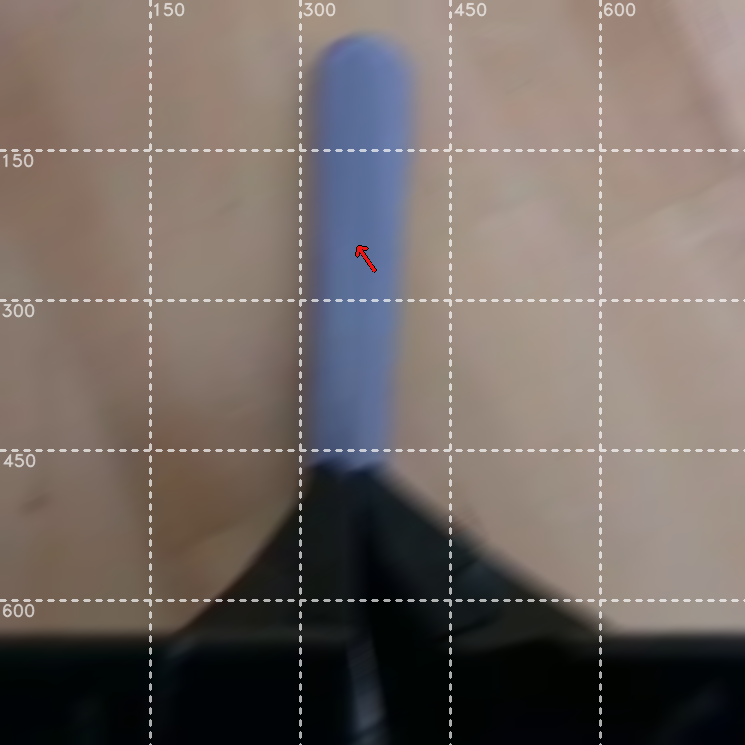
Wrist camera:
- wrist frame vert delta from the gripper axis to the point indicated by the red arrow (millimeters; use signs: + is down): -37
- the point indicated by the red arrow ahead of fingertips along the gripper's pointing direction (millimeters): 16
